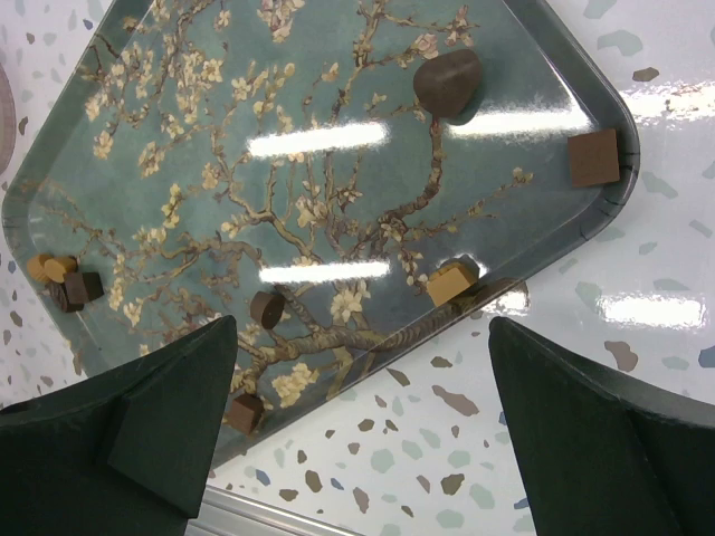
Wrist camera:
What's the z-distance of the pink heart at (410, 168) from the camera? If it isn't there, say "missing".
missing
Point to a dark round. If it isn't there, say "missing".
(266, 308)
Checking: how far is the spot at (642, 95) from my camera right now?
~20.5 cm
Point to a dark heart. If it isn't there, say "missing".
(447, 84)
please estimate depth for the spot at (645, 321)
~22.4 cm
